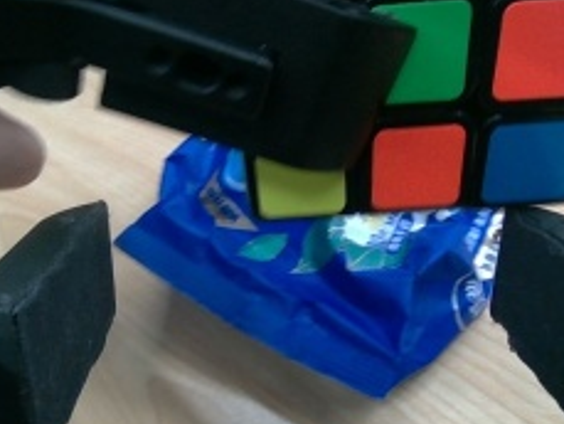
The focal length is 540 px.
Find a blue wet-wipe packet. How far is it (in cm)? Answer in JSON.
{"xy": [358, 289], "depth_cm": 17.9}
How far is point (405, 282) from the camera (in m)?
0.171
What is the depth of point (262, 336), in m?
0.176
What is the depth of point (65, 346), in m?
0.093
